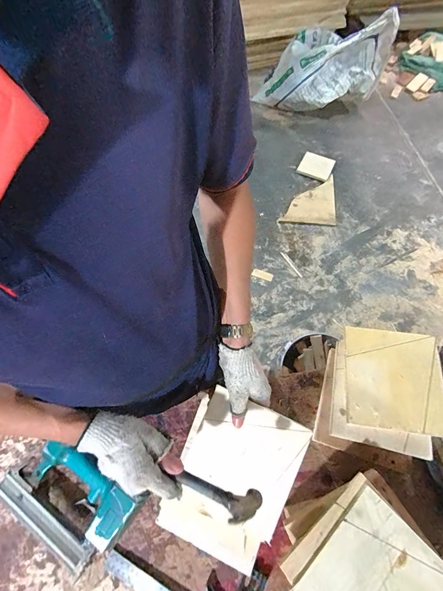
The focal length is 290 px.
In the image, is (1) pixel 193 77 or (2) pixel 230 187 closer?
(1) pixel 193 77

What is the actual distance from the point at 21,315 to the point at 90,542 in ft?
1.417

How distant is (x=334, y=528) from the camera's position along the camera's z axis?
431 millimetres

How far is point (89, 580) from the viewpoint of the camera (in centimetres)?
47.1

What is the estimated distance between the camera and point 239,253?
0.460 metres

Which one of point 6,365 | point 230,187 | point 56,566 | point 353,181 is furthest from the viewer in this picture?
point 353,181

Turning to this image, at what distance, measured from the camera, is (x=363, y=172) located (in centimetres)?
176.9

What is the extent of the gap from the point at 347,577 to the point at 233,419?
0.254 meters

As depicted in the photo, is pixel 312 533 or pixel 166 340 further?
pixel 312 533

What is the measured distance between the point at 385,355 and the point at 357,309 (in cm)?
95.2

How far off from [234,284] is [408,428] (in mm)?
391

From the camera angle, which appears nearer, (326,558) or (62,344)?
(62,344)

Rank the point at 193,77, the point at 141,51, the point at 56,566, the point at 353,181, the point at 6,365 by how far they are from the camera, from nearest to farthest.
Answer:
the point at 141,51
the point at 193,77
the point at 6,365
the point at 56,566
the point at 353,181

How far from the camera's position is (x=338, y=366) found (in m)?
0.568

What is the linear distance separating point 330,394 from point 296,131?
6.126 feet

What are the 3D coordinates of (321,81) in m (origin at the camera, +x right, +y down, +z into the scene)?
(0.583, -1.252, 1.713)

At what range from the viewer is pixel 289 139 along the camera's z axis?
1896 mm

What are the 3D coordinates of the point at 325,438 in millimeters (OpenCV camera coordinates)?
(190, 262, 537)

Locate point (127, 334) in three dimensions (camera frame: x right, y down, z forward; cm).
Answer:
(-10.0, 4.2, 31.2)

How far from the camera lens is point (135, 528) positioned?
0.498 m

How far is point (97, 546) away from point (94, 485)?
0.082 metres

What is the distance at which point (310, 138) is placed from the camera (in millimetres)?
1890

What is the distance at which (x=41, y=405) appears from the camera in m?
0.389
